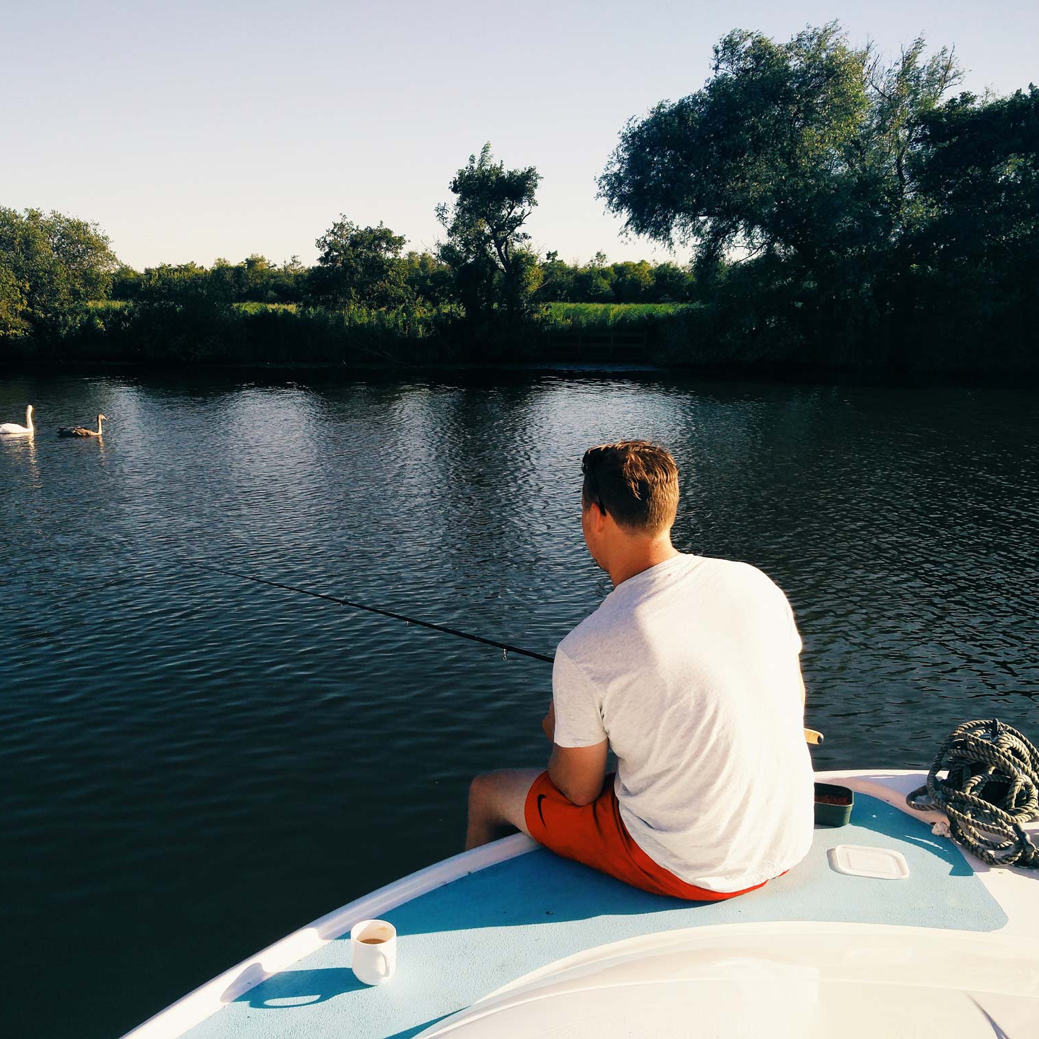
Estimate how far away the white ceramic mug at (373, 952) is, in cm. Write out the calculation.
Opposite edges: (373, 919), (373, 985)
Physical span: about 22.0 cm
Span in the image = 985 - 919 = 66 px
Focal length: about 930 px
Depth = focal length * physical span / span in the image = 930 * 22.0 / 66 = 310.0 cm
